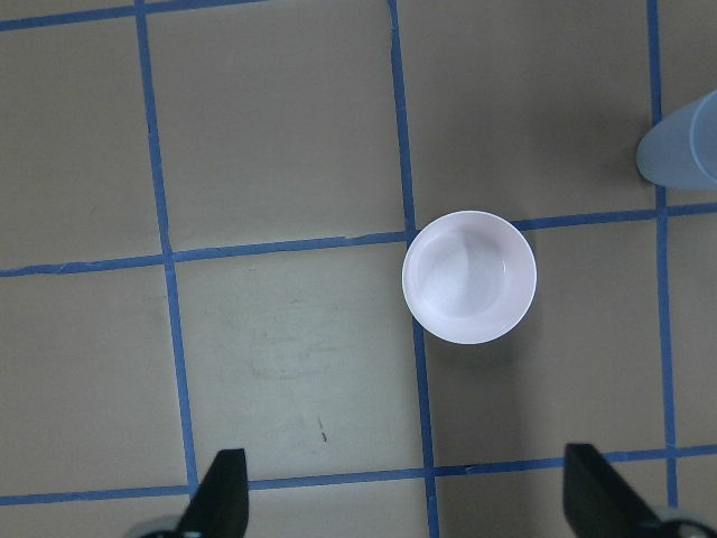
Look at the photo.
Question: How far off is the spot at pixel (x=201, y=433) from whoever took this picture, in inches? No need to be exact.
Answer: 21

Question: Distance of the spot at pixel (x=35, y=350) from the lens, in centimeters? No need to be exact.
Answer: 52

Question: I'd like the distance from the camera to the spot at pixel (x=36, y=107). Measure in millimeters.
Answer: 505

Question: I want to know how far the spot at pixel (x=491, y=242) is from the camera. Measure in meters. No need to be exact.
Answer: 0.49

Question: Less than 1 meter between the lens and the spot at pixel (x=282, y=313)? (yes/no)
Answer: yes

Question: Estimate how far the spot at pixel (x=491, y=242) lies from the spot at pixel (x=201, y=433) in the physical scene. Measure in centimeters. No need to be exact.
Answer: 34

